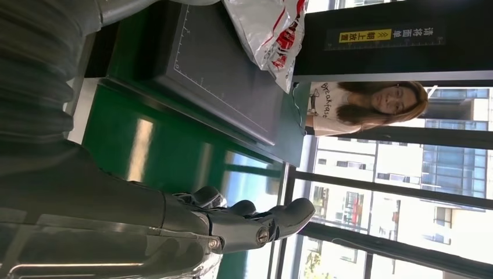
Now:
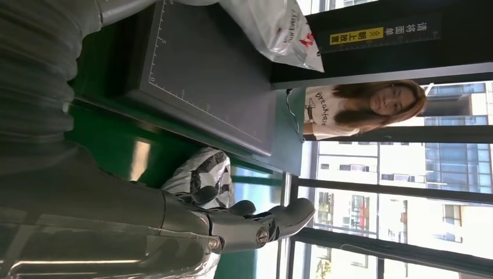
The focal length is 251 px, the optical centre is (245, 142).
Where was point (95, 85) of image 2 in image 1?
[126, 68]
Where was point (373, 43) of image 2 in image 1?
[380, 44]
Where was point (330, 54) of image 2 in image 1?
[336, 52]
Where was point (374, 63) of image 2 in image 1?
[379, 64]
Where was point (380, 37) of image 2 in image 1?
[388, 38]
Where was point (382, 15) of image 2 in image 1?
[391, 18]
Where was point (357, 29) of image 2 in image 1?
[367, 30]
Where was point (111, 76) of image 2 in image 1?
[140, 61]
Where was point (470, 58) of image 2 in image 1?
[470, 66]
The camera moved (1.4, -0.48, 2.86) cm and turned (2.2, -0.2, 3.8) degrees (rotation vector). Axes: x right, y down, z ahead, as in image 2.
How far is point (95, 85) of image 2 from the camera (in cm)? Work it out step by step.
Match in image 1: (126, 68)
Lens distortion: small
With the camera's turn undone = (126, 68) rotated by (-2.2, 0.2, -3.8) degrees = (124, 86)
Shift in x = 124 - 95 = 29 px
Pixels from centre = 124 - 245 = -121 px
Depth = (focal length * move right - pixels from centre * move ahead) / shift = (251 * 1.4 - (-121) * 2.86) / 29 = (351.4 - (-346.06)) / 29 = 697.46 / 29 = 24.1 cm
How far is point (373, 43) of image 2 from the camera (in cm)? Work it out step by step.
Match in image 1: (380, 44)
Lens distortion: small
With the camera's turn undone = (380, 44) rotated by (-2.2, 0.2, -3.8) degrees = (373, 46)
Shift in y = 46 - 43 = 3 px, too small to triangulate
Depth: about 46.1 cm
